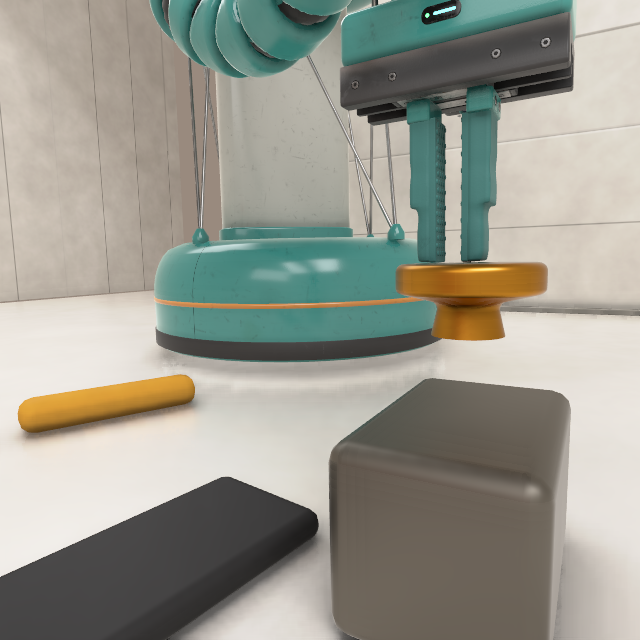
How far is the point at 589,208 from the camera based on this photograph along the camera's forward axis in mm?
1355

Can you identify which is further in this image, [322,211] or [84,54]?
[84,54]

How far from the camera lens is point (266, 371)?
0.741 meters

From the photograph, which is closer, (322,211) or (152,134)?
(322,211)

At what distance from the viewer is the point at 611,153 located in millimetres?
1315

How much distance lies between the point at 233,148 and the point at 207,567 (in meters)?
0.867

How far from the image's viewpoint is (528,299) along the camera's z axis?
1459 millimetres

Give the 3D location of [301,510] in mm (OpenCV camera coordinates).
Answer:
(-11, 114, 293)

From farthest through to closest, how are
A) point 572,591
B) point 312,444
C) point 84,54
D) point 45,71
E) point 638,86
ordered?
1. point 84,54
2. point 45,71
3. point 638,86
4. point 312,444
5. point 572,591

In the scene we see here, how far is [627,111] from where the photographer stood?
128.7 cm

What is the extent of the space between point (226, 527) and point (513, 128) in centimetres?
146.8

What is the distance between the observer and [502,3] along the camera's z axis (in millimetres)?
220

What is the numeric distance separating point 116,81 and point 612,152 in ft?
8.373

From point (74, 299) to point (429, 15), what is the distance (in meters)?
2.412

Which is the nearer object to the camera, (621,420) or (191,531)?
(191,531)

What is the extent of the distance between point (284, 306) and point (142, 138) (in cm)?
265.6

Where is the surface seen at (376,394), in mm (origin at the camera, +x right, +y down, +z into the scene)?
(70, 92, 604)

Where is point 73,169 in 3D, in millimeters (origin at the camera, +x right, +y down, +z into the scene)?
(-1278, -780, 2537)

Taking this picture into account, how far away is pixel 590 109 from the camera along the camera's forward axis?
1327 millimetres

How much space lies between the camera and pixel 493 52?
0.737 ft

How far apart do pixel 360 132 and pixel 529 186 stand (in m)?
0.581

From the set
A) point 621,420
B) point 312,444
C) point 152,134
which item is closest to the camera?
point 312,444

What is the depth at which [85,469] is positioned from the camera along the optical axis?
1.315ft
